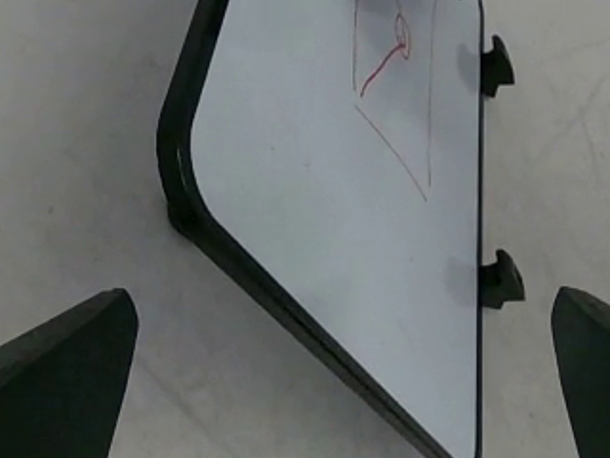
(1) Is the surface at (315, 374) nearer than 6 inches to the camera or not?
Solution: No.
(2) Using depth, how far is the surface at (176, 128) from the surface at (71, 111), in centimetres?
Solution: 19.6 centimetres or so.
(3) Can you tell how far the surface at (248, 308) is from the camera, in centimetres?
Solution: Roughly 31.8 centimetres.
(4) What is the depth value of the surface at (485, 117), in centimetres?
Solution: Roughly 44.4 centimetres from the viewpoint.
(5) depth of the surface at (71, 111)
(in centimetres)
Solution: 33.2 centimetres from the camera.
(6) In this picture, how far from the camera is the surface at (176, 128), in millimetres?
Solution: It's about 155 millimetres away.
